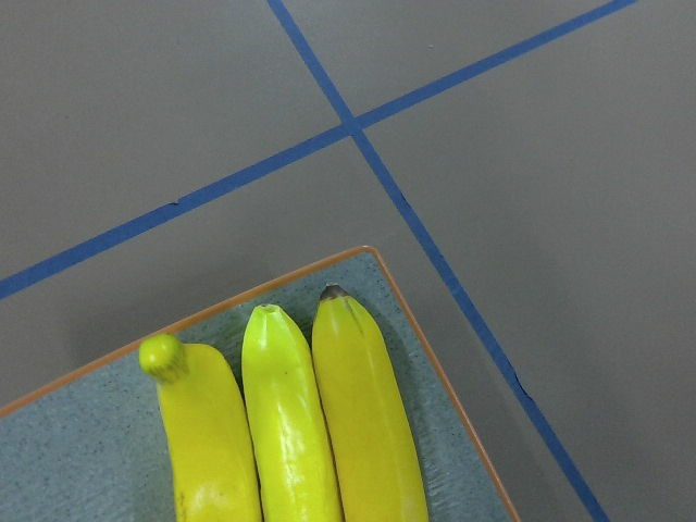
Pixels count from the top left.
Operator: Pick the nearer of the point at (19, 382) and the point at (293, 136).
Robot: The point at (19, 382)
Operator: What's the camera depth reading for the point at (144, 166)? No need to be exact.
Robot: 32 centimeters
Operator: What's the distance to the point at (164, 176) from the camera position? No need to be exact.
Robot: 32 centimeters
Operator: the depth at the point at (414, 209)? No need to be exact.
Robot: 36 centimeters
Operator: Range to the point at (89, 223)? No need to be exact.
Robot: 30 centimeters
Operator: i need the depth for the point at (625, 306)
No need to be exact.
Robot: 39 centimeters
